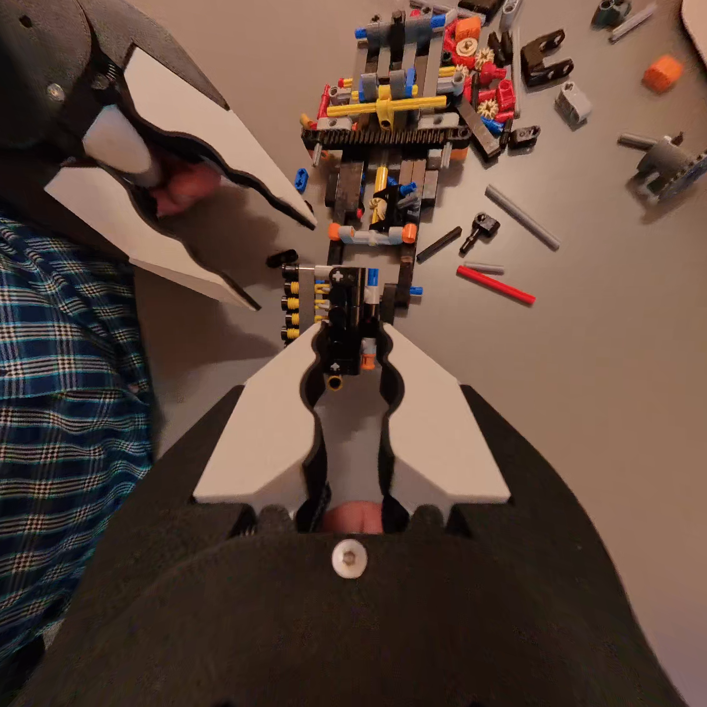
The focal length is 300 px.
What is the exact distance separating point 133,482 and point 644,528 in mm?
317

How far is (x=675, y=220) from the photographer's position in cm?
16.1

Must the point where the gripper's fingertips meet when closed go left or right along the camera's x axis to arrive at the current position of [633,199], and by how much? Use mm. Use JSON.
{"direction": "right", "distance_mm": 157}

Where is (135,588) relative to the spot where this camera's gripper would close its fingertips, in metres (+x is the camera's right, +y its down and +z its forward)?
(-0.036, 0.054, -0.104)

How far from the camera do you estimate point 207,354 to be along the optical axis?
0.732ft

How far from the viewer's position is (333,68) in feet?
0.709

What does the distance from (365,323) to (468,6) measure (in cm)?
22.6

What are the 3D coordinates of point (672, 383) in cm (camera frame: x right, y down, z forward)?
(16.8, 1.6, 15.6)

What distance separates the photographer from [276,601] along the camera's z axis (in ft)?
0.146

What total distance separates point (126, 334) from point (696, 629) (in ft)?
1.251

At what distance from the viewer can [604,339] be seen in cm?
16.5

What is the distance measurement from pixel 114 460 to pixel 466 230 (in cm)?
27.8

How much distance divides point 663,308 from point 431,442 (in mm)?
176

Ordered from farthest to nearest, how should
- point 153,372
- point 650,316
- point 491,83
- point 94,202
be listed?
point 153,372
point 491,83
point 650,316
point 94,202

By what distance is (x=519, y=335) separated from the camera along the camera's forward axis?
6.90 inches

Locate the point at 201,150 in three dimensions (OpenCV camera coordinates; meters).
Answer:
(-0.077, -0.103, 0.150)

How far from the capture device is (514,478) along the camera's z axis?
0.067m

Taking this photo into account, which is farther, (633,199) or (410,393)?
(633,199)

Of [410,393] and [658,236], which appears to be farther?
[658,236]

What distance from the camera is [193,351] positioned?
0.226 m

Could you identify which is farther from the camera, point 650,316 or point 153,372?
point 153,372

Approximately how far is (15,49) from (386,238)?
176 millimetres

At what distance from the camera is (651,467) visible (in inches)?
6.12

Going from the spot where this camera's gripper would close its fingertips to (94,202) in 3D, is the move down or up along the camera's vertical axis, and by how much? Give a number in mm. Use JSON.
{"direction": "up", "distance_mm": 55}

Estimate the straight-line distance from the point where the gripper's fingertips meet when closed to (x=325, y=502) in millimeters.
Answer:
120

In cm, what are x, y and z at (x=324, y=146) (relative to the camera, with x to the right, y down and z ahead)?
(-1.9, -13.3, 19.1)

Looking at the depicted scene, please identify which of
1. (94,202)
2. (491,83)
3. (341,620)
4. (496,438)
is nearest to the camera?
(341,620)
